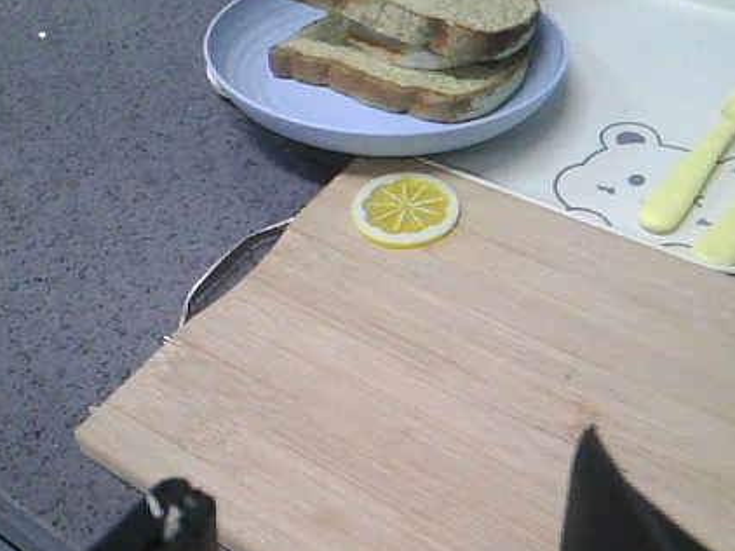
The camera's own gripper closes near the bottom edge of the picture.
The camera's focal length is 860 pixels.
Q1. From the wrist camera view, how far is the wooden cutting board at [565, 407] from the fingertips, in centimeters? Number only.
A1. 27.3

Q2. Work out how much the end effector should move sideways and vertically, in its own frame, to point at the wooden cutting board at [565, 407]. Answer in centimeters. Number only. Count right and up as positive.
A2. 8.2, -10.5

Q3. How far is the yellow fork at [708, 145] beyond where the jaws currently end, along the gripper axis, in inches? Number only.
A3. 15.9

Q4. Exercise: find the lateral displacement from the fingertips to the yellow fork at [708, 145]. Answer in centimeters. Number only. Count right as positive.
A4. 19.1

